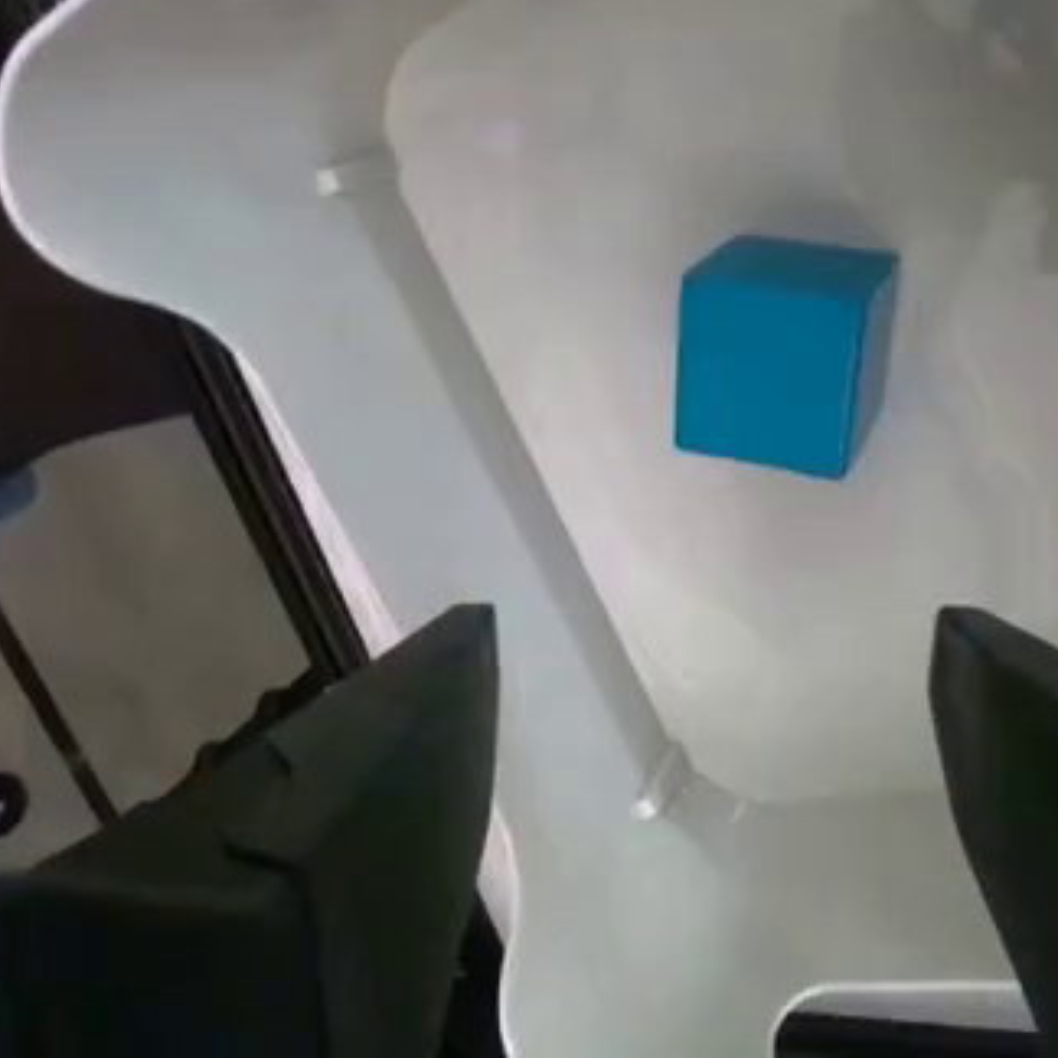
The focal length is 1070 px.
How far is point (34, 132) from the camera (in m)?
0.141
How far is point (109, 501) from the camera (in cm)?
159.9
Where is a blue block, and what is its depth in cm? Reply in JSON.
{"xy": [785, 302], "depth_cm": 16.1}
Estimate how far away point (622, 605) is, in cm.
23.3
